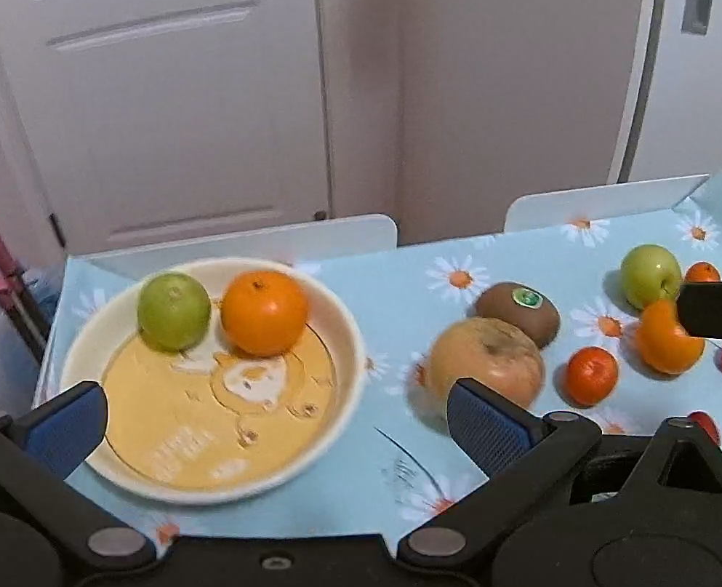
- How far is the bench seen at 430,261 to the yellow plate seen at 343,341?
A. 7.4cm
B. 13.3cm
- B
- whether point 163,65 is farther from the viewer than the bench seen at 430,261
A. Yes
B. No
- A
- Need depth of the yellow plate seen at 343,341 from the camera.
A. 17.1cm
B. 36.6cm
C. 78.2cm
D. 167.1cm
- B
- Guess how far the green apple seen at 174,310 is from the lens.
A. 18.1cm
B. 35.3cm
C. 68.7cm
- B
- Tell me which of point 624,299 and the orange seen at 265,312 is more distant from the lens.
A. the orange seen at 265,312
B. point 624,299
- B
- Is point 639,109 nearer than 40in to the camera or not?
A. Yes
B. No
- A
